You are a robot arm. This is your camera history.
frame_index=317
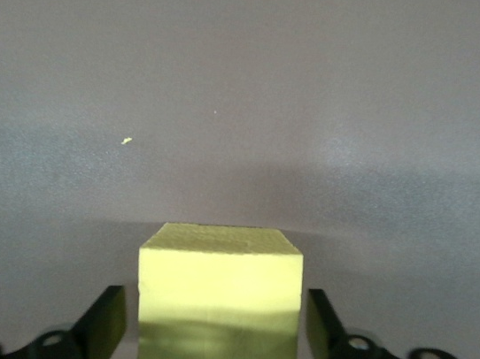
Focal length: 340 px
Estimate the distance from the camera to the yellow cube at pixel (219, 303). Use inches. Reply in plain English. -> In this image, the depth of the yellow cube at pixel (219, 303) is roughly 4.9 in.
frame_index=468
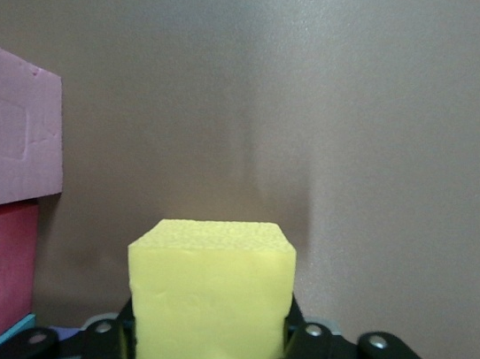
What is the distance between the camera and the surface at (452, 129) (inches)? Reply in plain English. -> The distance between the lens and the surface at (452, 129) is 6.9 in.
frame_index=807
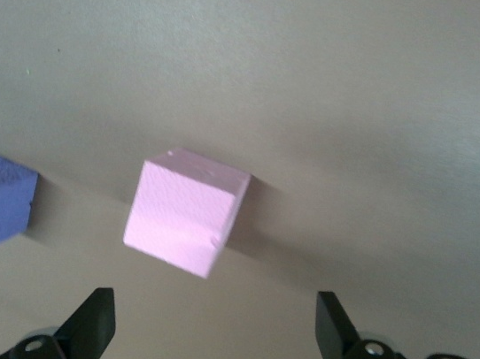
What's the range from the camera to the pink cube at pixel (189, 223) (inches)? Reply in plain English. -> Along the camera's viewing axis, the pink cube at pixel (189, 223) is 8.4 in out.
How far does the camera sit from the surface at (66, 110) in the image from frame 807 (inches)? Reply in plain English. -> Looking through the camera, the surface at (66, 110) in the image from frame 807 is about 10.8 in away.
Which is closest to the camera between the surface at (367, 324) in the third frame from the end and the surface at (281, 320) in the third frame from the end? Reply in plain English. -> Depth-wise, of the surface at (367, 324) in the third frame from the end and the surface at (281, 320) in the third frame from the end, the nearer is the surface at (281, 320) in the third frame from the end.
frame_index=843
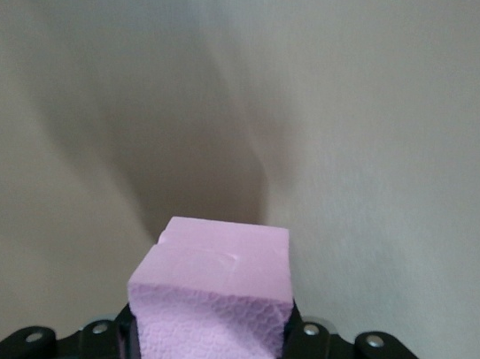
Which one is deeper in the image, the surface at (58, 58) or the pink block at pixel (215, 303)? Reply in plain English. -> Between the surface at (58, 58) and the pink block at pixel (215, 303), the one that lies farther from the camera is the surface at (58, 58).
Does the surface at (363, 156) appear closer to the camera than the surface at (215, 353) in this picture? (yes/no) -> no
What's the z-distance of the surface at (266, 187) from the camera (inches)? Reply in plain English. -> The distance between the camera and the surface at (266, 187) comes out to 8.0 in.
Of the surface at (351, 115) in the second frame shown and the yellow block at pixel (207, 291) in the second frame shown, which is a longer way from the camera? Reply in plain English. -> Comparing how far the surface at (351, 115) in the second frame shown and the yellow block at pixel (207, 291) in the second frame shown are from the camera, the farther is the surface at (351, 115) in the second frame shown.
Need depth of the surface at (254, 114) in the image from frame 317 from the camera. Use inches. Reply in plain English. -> The distance between the lens and the surface at (254, 114) in the image from frame 317 is 7.3 in.
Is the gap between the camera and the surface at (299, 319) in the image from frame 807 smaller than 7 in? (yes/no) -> no
